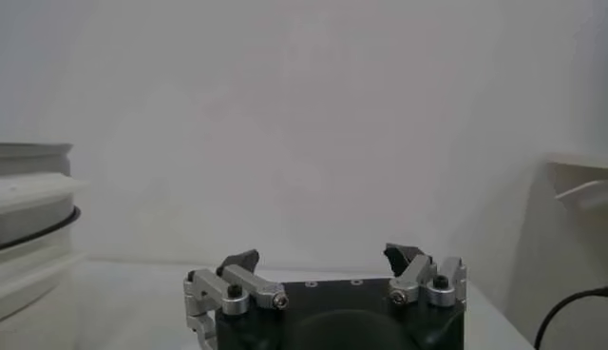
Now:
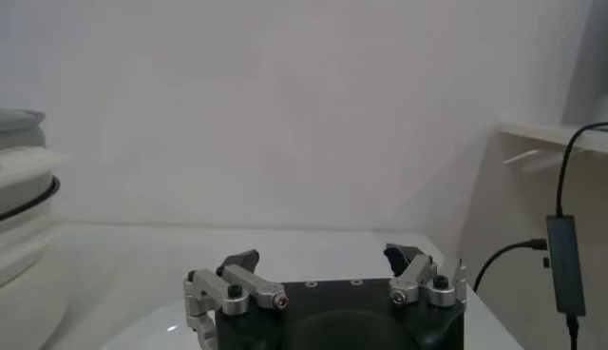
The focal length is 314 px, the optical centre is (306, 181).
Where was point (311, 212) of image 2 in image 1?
[339, 253]
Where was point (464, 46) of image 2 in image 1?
[498, 75]
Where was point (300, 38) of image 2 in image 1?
[327, 74]
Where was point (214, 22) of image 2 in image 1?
[243, 62]
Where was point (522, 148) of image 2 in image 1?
[577, 181]
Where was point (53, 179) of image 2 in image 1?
[74, 209]
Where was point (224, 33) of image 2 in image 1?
[253, 72]
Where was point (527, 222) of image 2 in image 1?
[594, 267]
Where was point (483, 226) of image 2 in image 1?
[537, 272]
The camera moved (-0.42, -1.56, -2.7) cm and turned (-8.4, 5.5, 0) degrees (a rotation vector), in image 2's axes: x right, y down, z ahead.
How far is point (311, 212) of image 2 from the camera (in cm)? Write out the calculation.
Match in image 1: (339, 253)
Lens distortion: small
Corrected for the turn = (339, 253) rotated by (8.4, -5.5, 0) degrees = (308, 206)
Shift in y = 206 - 212 = -6 px, too small to triangulate
Depth: about 60.4 cm
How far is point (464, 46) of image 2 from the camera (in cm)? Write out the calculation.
Match in image 1: (498, 75)
Lens distortion: small
Corrected for the turn = (498, 75) rotated by (8.4, -5.5, 0) degrees = (469, 28)
Shift in y = 28 - 46 = -18 px
Pixels from centre = 28 - 181 = -153 px
Depth = (focal length * move down - pixels from centre * move ahead) / shift = (314 * (-1.56) - (-153) * (-2.7)) / (-18) = (-489.84 - 413.1) / (-18) = -902.94 / (-18) = 50.2 cm
